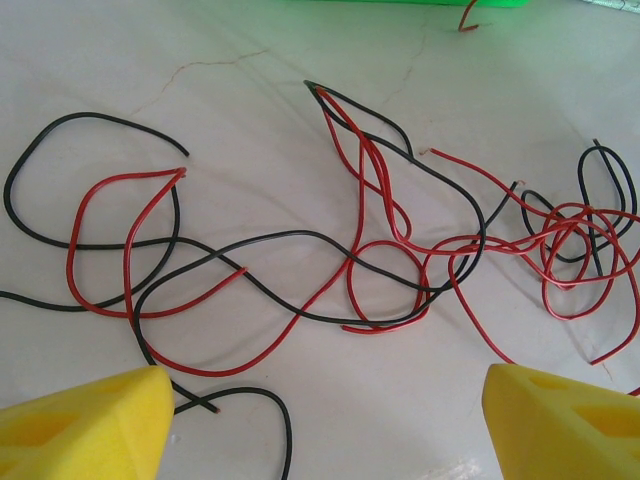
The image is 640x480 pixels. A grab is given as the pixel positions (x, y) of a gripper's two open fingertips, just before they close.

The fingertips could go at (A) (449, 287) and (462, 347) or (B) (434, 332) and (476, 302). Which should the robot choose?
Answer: B

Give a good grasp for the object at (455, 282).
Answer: [[440, 316], [471, 304]]

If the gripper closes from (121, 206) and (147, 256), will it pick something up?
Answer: Yes

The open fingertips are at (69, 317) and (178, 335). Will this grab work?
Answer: No

